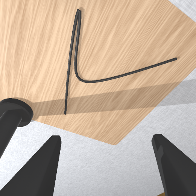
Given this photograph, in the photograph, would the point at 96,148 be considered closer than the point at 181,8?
No

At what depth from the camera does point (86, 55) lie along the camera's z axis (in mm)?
294

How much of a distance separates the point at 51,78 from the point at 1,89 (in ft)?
0.425

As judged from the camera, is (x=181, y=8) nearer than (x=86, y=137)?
Yes

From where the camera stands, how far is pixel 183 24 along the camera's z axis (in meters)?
0.261

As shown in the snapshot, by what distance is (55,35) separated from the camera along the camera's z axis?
10.55 inches

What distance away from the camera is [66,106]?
0.368 meters

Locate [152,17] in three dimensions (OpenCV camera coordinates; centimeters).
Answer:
(10.1, -14.7, 25.3)

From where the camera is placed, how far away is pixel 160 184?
70.2cm

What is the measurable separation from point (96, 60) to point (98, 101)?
11.4 centimetres

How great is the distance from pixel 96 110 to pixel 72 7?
246 millimetres

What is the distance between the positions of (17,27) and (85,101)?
211 millimetres

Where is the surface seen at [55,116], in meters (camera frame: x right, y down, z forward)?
(-0.122, 0.054, 0.399)

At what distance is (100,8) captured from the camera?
243 millimetres

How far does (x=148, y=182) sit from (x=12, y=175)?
2.068 ft

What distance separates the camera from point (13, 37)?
26.9 centimetres

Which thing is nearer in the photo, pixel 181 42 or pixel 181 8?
pixel 181 8

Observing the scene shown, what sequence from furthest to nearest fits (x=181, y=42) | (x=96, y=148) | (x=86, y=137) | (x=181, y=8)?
1. (x=96, y=148)
2. (x=86, y=137)
3. (x=181, y=42)
4. (x=181, y=8)

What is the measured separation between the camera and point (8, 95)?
350 mm

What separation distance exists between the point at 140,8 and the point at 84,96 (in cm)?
22.0

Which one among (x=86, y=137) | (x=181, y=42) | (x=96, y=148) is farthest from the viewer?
(x=96, y=148)

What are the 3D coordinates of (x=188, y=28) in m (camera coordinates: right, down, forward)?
(0.174, -0.134, 0.265)

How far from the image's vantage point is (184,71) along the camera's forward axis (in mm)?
320
